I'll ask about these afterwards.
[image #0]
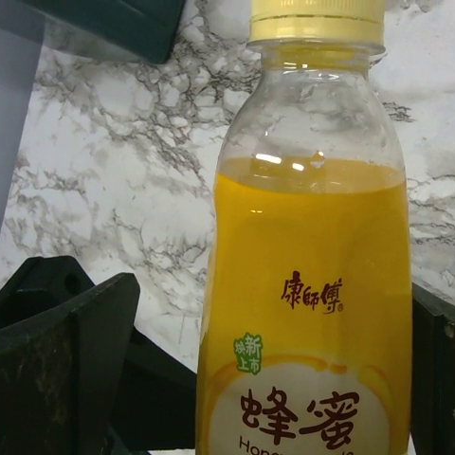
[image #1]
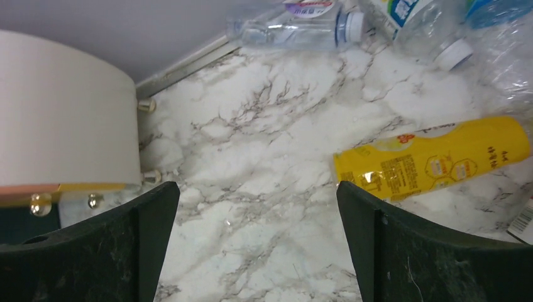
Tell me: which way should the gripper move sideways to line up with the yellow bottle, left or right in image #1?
right
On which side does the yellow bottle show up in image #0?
right
